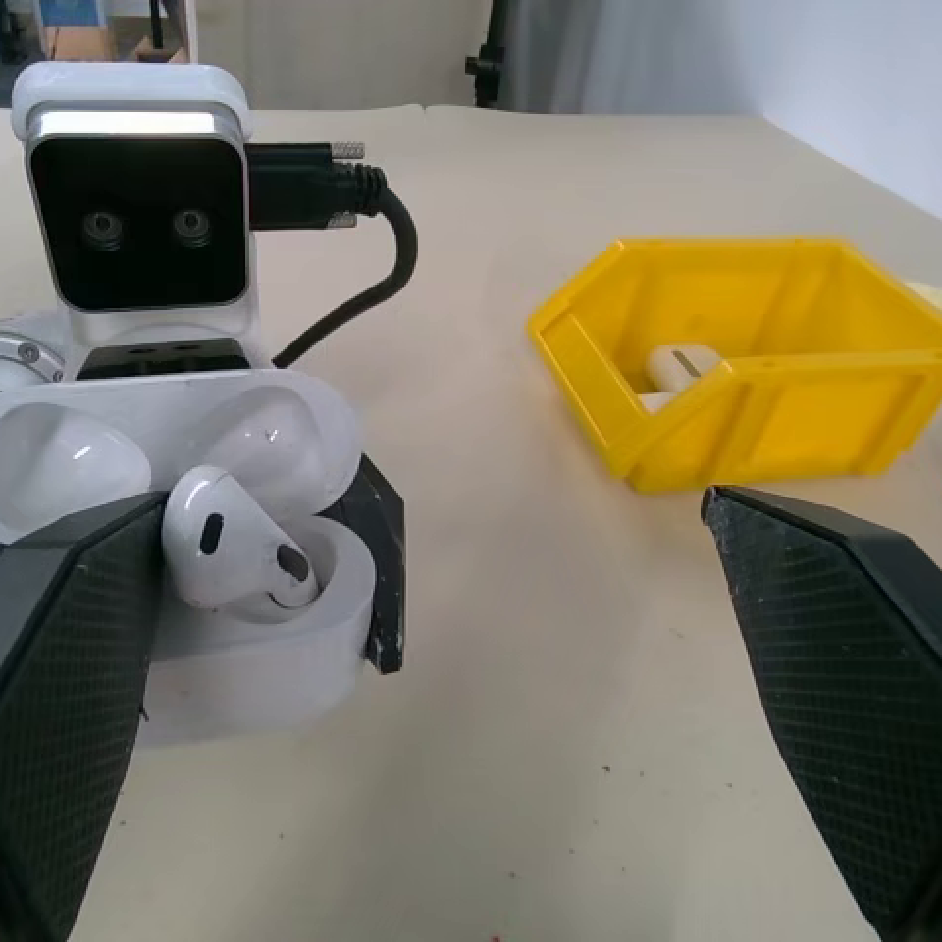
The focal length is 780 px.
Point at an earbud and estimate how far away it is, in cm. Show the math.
Pixel: (228, 554)
Opposite edges: (183, 599), (269, 516)
Apparent span = sqrt((269 - 183)^2 + (599 - 516)^2) = 120 px
Real span: about 1.5 cm
Distance from the camera = focal length * real span / apparent span = 780 * 1.5 / 120 = 9.8 cm
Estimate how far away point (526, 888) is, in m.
0.22
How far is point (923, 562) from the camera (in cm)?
7.3
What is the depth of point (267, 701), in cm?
10.3
